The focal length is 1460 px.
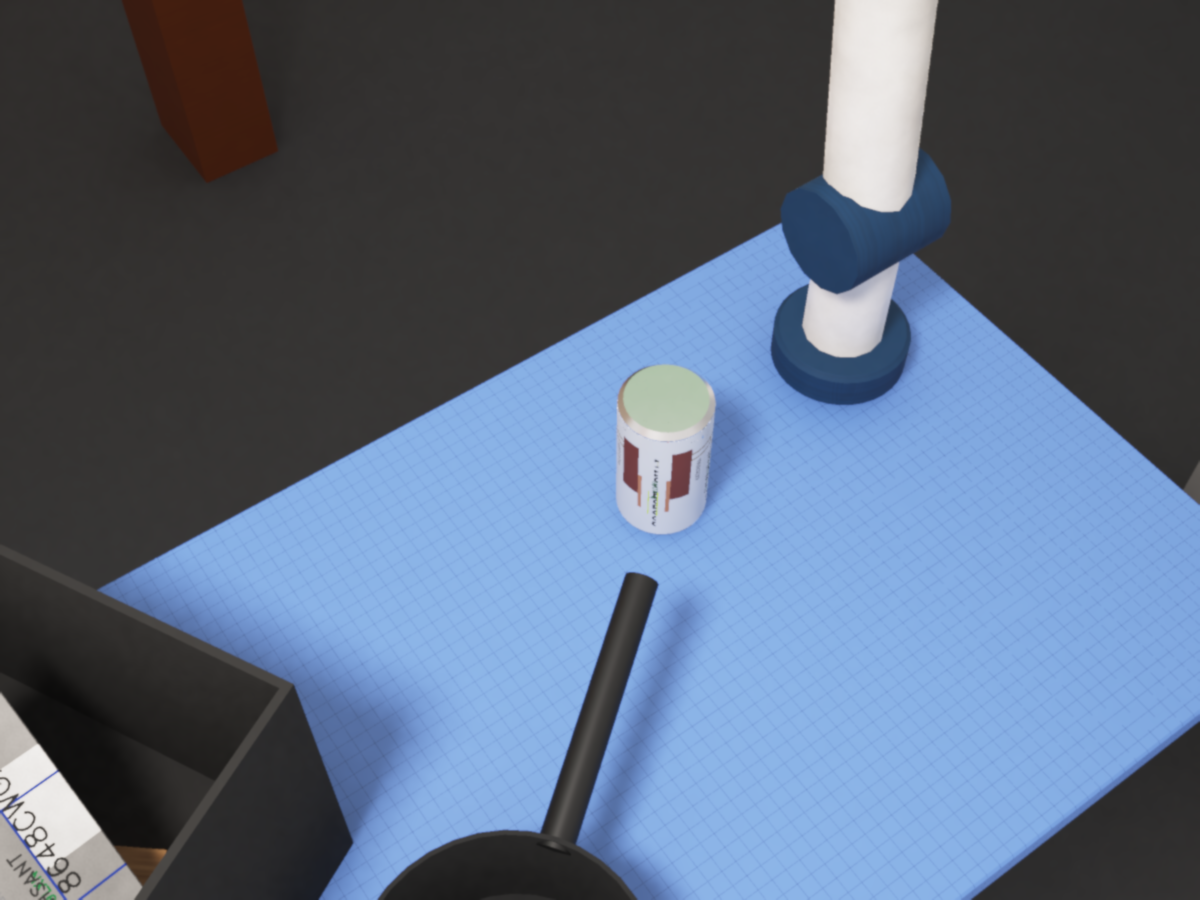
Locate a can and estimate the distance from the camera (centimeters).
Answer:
(663, 447), 97.0 centimeters

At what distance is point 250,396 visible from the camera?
2.28 m

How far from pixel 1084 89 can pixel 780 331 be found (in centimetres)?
183.6

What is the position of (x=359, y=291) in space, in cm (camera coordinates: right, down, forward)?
(-39.6, -26.1, 241.3)

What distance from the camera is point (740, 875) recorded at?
913mm

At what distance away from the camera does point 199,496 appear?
2174 millimetres

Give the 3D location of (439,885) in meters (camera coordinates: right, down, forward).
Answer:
(-0.094, 0.256, 0.859)

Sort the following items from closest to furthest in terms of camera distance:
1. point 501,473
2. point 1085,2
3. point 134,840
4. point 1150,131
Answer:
point 134,840 → point 501,473 → point 1150,131 → point 1085,2

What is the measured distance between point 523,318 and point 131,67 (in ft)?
3.21

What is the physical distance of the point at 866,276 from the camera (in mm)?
1013

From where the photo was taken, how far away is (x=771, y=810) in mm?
938

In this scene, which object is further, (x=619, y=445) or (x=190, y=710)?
(x=619, y=445)

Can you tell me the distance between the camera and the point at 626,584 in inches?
35.27

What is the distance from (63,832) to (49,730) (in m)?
0.17

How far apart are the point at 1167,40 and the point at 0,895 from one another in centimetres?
264.2

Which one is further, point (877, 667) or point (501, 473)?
point (501, 473)

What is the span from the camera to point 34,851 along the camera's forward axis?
0.80 meters

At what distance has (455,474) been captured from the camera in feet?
3.59
